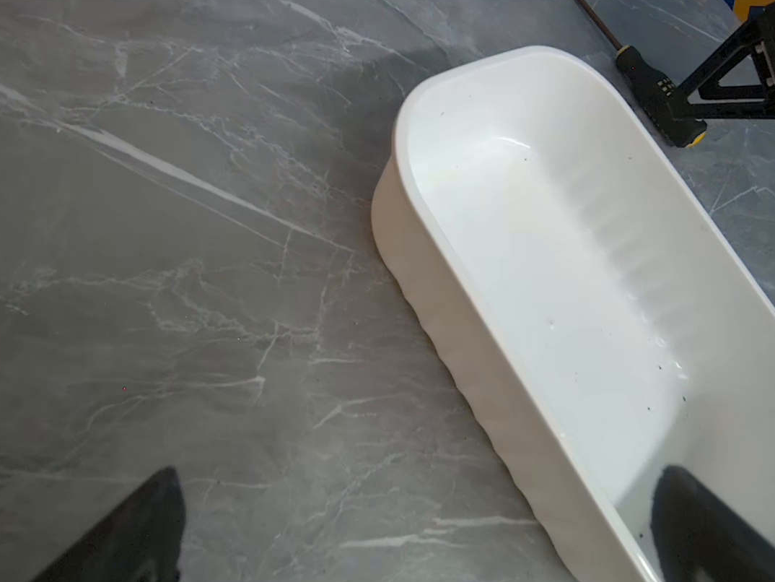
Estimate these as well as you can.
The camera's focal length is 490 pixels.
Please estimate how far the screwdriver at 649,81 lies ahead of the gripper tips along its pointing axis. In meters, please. 0.347m.
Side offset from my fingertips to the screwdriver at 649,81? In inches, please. 7.5in to the right.
